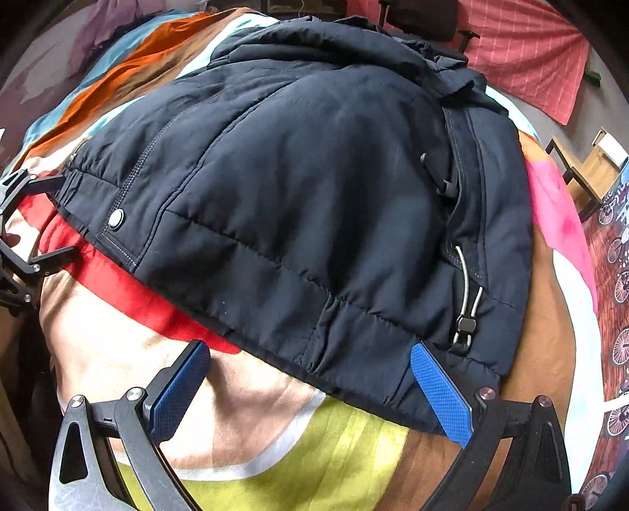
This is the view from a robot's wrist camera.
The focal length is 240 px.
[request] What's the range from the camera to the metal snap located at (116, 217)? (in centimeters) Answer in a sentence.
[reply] The distance from the camera to the metal snap located at (116, 217) is 10.9 centimeters.
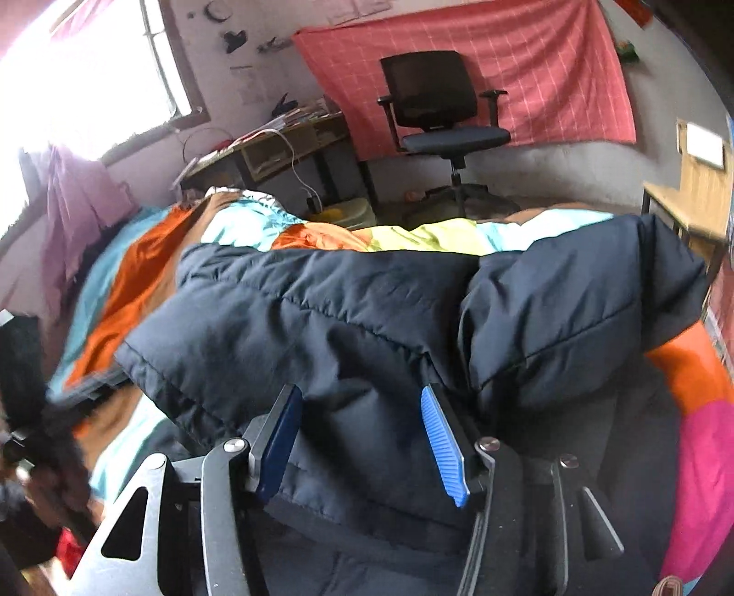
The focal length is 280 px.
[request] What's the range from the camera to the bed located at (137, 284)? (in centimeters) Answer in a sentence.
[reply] The distance from the camera to the bed located at (137, 284) is 52.1 centimeters.
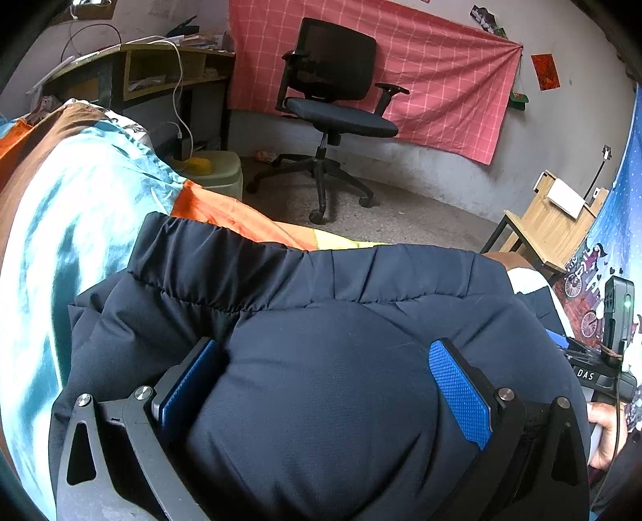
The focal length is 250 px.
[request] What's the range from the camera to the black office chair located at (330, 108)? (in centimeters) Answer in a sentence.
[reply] The distance from the camera to the black office chair located at (330, 108) is 89.8 centimeters.
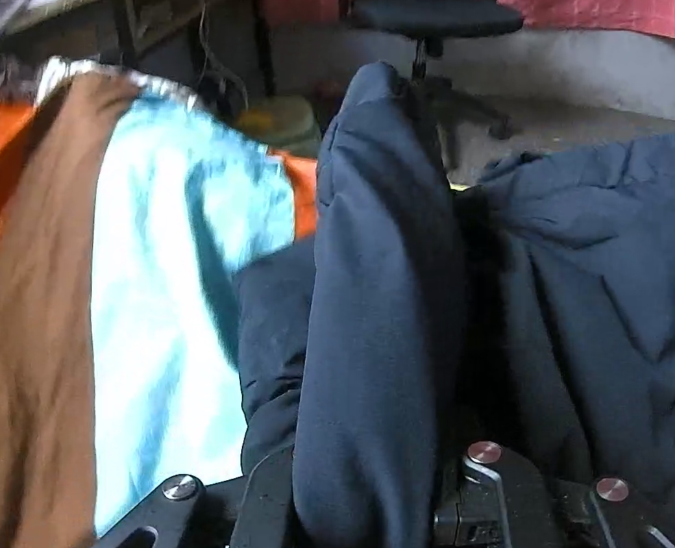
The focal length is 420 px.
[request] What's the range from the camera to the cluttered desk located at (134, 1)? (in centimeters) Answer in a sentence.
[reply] The distance from the camera to the cluttered desk located at (134, 1) is 56.0 centimeters.
